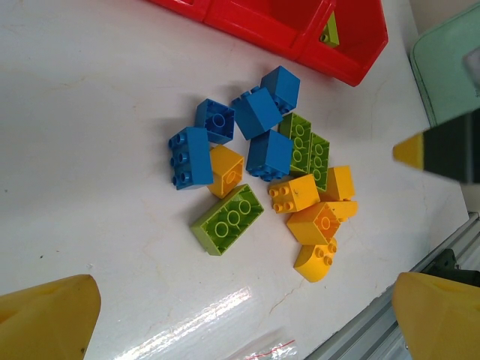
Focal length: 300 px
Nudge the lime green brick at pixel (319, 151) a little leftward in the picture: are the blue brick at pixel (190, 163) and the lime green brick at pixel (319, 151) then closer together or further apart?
closer together
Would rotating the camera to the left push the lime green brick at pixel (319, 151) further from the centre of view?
yes
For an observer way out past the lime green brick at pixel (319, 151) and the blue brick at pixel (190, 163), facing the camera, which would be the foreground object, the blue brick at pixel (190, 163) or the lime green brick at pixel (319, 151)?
the lime green brick
